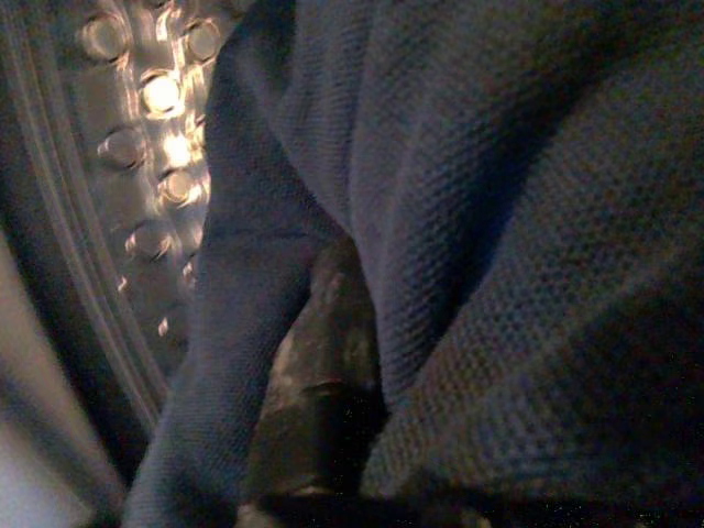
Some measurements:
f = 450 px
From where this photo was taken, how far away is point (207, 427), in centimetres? 8.5 cm.
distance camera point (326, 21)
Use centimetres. 7.0 cm.
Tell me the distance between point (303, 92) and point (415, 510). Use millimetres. 69 mm.
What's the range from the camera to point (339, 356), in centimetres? 6.1 cm.
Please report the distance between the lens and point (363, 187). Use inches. 2.5 in.
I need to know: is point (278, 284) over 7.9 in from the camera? No.
